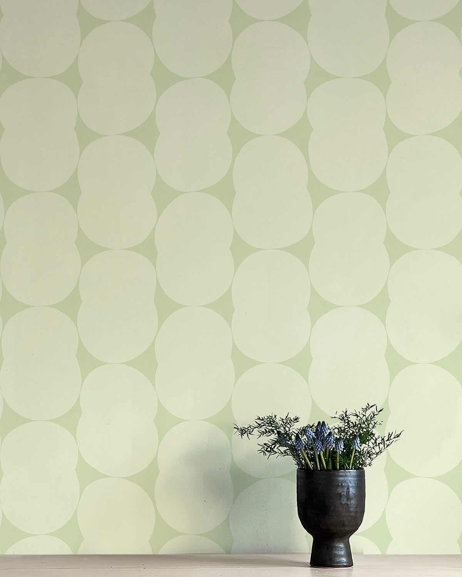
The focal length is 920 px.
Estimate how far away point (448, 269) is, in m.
2.025
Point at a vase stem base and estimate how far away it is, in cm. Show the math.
Position in the image: (331, 553)
Edges: (311, 552), (350, 554)
Span in pixels = √((350 − 311)² + (554 − 552)²) = 39 px
Actual span ≈ 7.6 cm
Depth = focal length × actual span ÷ span in pixels = 920 × 7.6 ÷ 39 = 179.3 cm
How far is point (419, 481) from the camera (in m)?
1.956
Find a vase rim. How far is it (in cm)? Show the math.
Position in the image: (329, 470)
Edges: (297, 469), (363, 470)
Span in pixels = √((363 − 297)² + (470 − 469)²) = 66 px
Actual span ≈ 12.7 cm
Depth = focal length × actual span ÷ span in pixels = 920 × 12.7 ÷ 66 = 177.0 cm
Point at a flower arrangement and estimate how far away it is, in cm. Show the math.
Position in the image: (324, 439)
Edges: (234, 431), (396, 439)
Span in pixels = √((396 − 234)² + (439 − 431)²) = 162 px
Actual span ≈ 32.0 cm
Depth = focal length × actual span ÷ span in pixels = 920 × 32.0 ÷ 162 = 181.7 cm
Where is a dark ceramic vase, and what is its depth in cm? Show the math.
Position in the image: (330, 513)
Edges: (330, 471), (331, 566)
Span in pixels = √((331 − 330)² + (566 − 471)²) = 95 px
Actual span ≈ 18.1 cm
Depth = focal length × actual span ÷ span in pixels = 920 × 18.1 ÷ 95 = 175.3 cm
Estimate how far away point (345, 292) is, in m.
2.021
